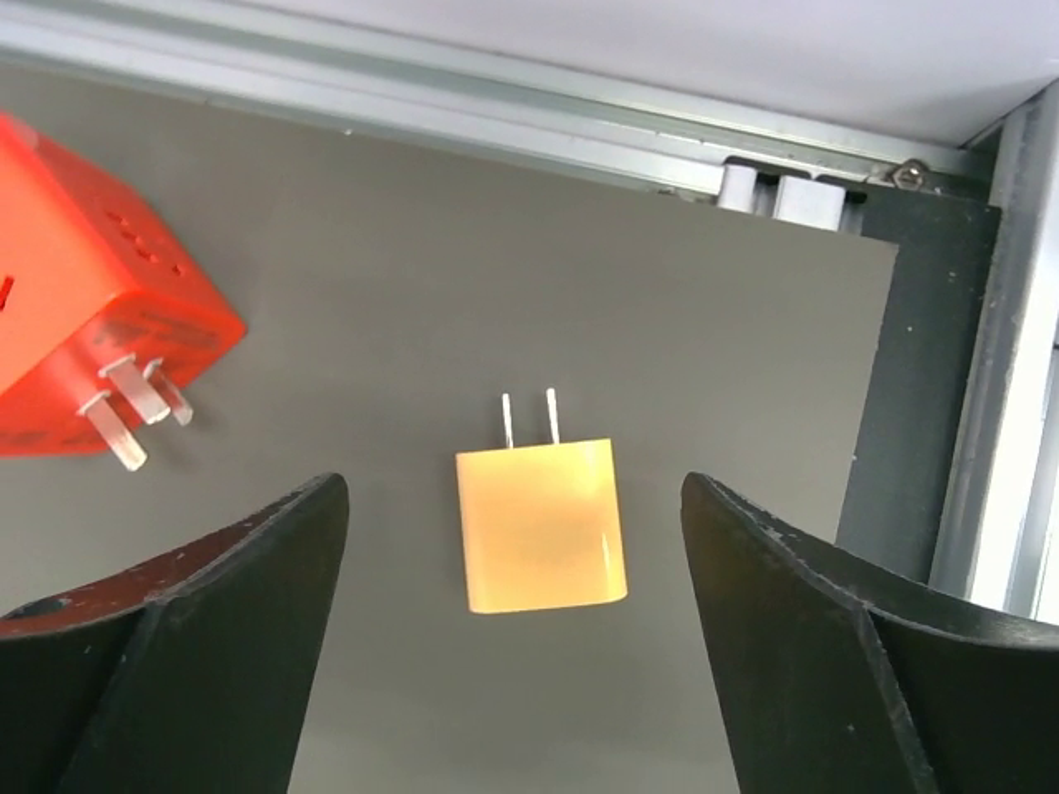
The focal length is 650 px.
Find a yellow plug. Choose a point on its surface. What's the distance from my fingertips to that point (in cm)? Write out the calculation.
Where the fingertips would meet: at (513, 490), depth: about 14.9 cm
Yellow plug: at (543, 530), depth: about 17.4 cm
Forward = object depth - fingertip depth = 17.4 - 14.9 = 2.5 cm
Right of the fingertips: about 0.7 cm
Down from the fingertips: about 1.4 cm
Straight-line distance = sqrt(forward^2 + right^2 + down^2) = sqrt(2.5^2 + 0.7^2 + 1.4^2) = 2.9 cm
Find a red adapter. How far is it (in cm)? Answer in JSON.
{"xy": [91, 315], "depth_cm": 13.8}
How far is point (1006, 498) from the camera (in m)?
0.187
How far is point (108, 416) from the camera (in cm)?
16.7
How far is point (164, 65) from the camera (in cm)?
20.9
